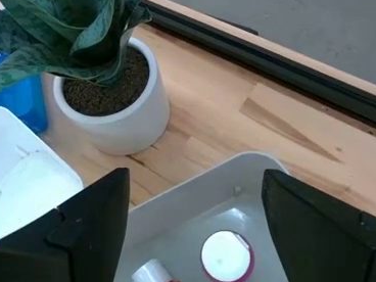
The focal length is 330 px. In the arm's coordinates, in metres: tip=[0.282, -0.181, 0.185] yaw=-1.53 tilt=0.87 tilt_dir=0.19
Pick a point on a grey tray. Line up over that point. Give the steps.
Grey tray: pixel (247, 180)
Where the gripper would land: (213, 235)
Gap right in the picture ≈ 0.028 m
Gap up in the picture ≈ 0.054 m
Picture right, in the arm's axes = (cos(yaw), sin(yaw)) = (cos(-1.53), sin(-1.53)) = (0.041, -0.999)
Picture up, in the arm's axes = (-sin(yaw), cos(yaw)) = (0.999, 0.041)
Move = gap right · picture right + gap up · picture up = 0.028 · (0.041, -0.999) + 0.054 · (0.999, 0.041) = (0.055, -0.026) m
Target = tip + move = (0.282, -0.181) + (0.055, -0.026) = (0.337, -0.207) m
Distance to move = √(0.055² + (-0.026)²) = 0.061 m
Lined up before the move (within 0.02 m)? 0.061 ≥ 0.02, so no
